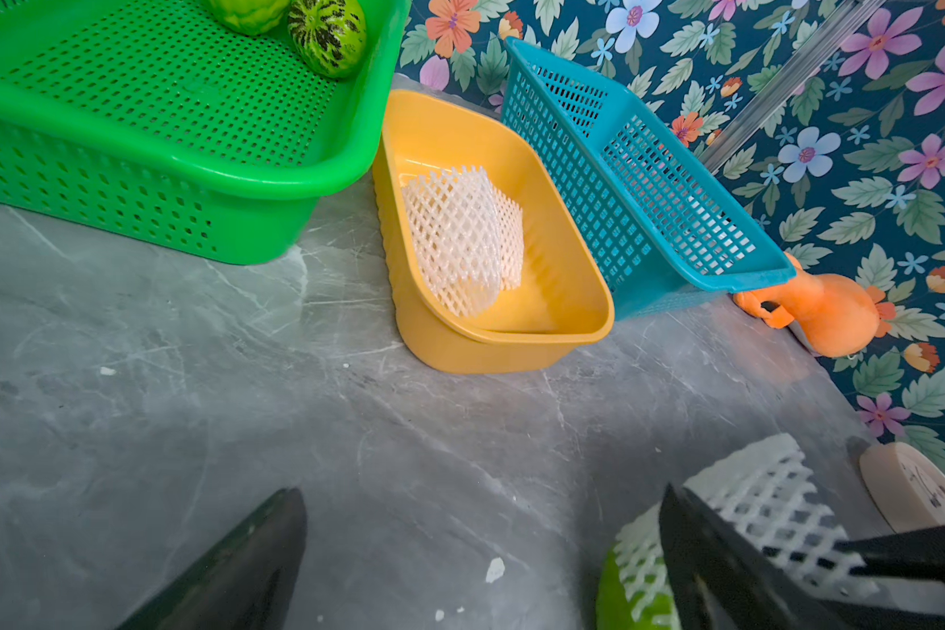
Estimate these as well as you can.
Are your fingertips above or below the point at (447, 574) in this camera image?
Above.
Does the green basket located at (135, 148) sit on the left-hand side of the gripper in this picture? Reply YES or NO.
YES.
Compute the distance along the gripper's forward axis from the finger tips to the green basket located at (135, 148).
Roughly 9.0 cm.
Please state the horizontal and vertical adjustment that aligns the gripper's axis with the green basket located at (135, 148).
Left by 13.4 cm / up by 6.8 cm.
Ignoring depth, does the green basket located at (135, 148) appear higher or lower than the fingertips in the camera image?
Higher.
